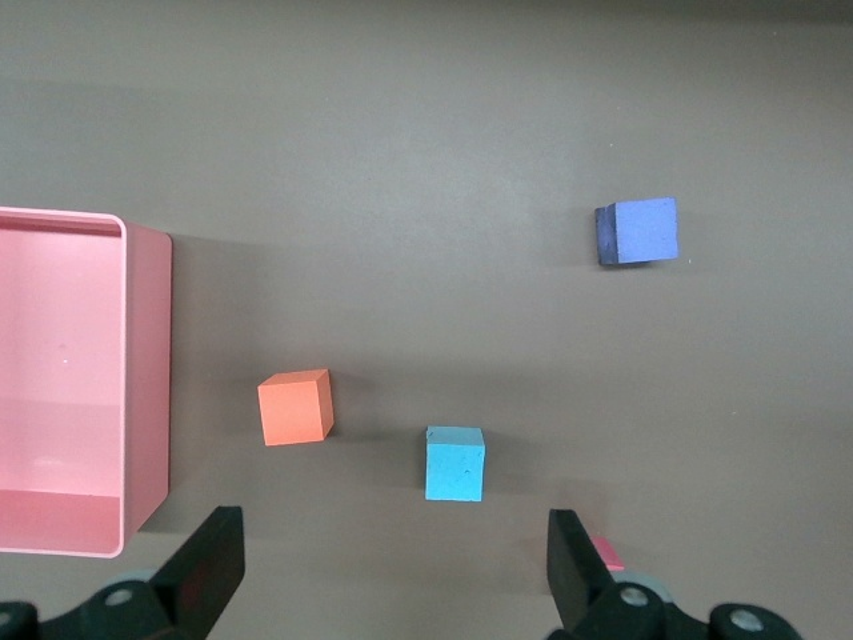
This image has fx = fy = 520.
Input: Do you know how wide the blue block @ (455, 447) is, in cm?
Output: 5.6 cm
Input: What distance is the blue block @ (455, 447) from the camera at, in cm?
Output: 51.9 cm
